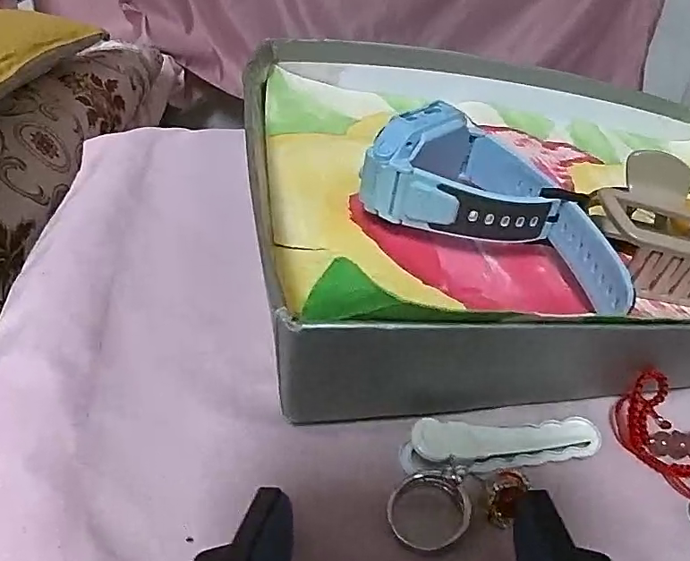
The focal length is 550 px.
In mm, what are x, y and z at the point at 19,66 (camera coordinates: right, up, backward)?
(-354, 243, -489)

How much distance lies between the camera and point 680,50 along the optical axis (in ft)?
4.10

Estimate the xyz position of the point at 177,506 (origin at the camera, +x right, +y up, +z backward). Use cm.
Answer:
(-4.1, -5.3, -12.0)

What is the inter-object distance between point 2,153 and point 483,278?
1.723ft

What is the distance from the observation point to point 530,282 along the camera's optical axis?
7.69 inches

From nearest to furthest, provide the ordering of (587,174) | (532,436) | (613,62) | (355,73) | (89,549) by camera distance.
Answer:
(89,549)
(532,436)
(587,174)
(355,73)
(613,62)

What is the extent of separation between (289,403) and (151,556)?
51 mm

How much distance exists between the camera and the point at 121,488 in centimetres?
12.1

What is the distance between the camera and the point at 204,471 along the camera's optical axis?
12.8cm

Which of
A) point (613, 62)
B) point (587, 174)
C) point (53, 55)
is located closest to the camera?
point (587, 174)

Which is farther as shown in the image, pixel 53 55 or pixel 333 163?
pixel 53 55

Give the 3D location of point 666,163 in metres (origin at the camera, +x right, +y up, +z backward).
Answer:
(0.131, 0.054, -0.198)

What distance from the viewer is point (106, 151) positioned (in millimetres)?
249

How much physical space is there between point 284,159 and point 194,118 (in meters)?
1.18

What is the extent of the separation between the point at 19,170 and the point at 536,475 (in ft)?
1.83

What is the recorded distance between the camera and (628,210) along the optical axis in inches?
7.73

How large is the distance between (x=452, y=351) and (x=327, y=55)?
24.8cm

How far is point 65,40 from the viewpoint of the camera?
0.63 metres

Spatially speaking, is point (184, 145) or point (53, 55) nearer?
point (184, 145)

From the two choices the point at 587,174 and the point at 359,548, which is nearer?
the point at 359,548

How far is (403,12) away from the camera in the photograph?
1.19 m

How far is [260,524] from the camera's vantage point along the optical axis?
9.7cm

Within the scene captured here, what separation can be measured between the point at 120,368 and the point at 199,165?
4.80 inches
